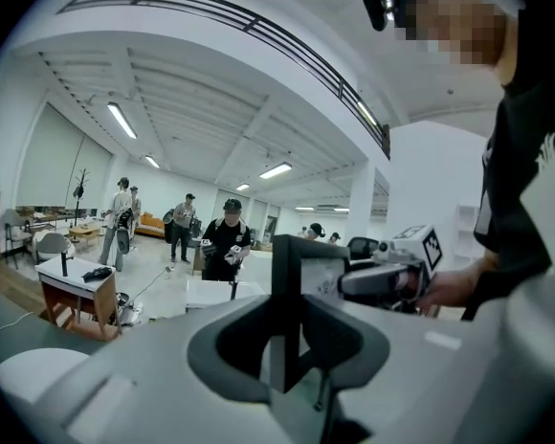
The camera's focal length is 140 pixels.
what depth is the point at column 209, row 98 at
156.3 cm

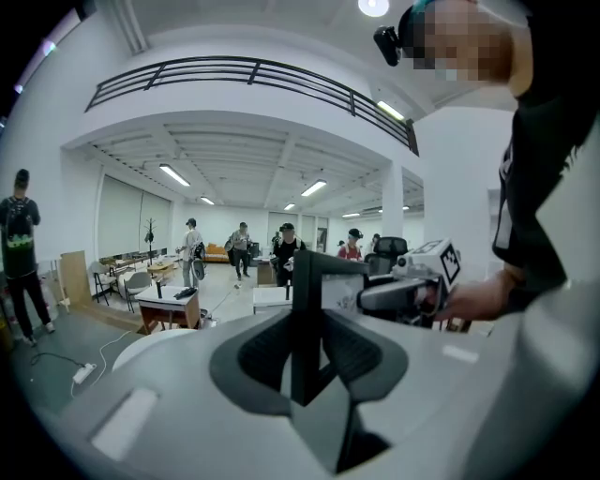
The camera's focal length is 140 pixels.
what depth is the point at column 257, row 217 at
571.7 cm

